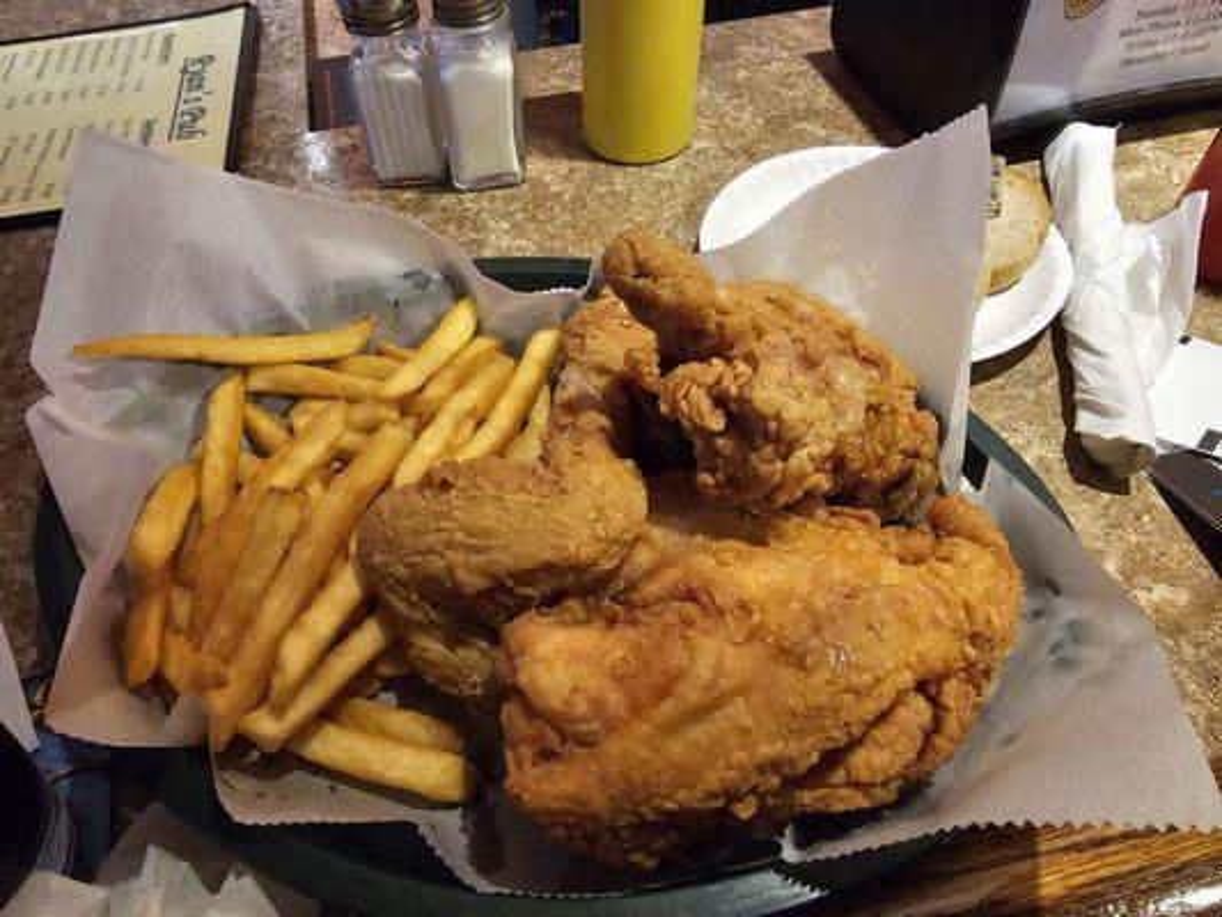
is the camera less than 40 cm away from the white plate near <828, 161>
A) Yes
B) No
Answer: B
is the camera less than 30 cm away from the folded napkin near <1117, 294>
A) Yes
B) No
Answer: B
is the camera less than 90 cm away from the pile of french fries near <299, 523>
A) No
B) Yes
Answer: B
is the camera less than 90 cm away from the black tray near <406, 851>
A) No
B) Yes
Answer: B
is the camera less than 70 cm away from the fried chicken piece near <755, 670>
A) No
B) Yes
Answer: B
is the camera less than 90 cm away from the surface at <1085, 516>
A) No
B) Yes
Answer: B
